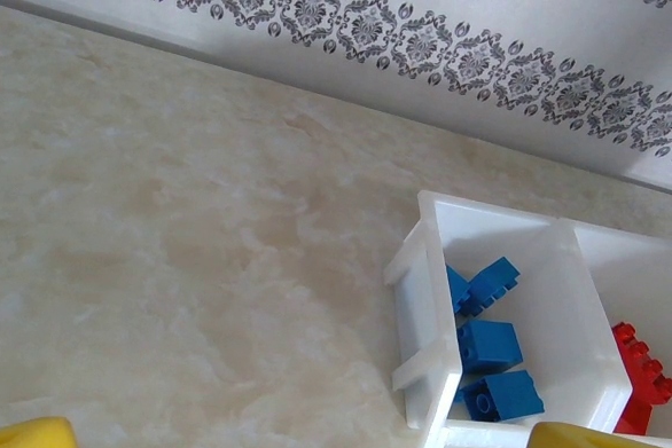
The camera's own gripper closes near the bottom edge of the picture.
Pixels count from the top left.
Do you know how far the fingertips are from the blue lego at (497,398)? Answer: 26.2 cm
Find the distance between the blue brick at (490,348) and the camera. Answer: 33.0 cm
For the next grasp on the blue brick at (490,348), shift left or shift right? Answer: right
